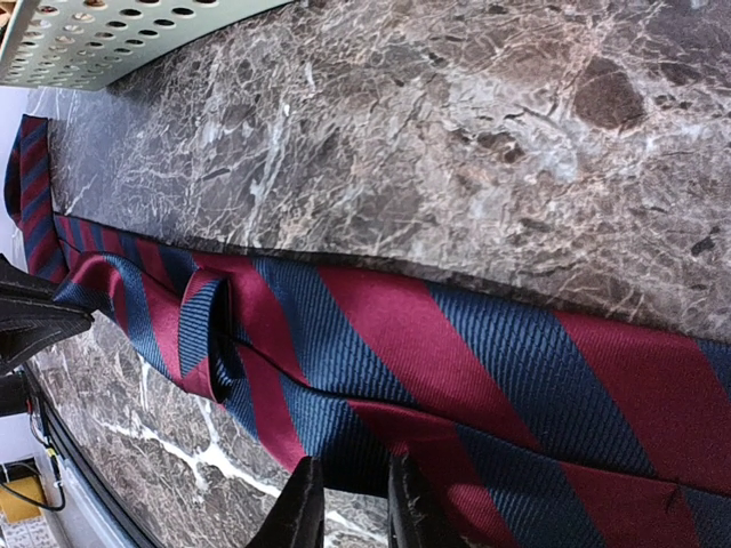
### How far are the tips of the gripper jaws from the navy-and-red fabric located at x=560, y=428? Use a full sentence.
The navy-and-red fabric sits 53 mm from the gripper's fingertips.

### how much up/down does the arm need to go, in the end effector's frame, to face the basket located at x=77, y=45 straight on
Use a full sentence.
In the gripper's frame, the basket sits relative to its pointing line, up or down, at 128 mm up.

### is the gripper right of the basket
Yes.

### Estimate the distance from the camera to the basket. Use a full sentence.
The camera is separated from the basket by 129 mm.

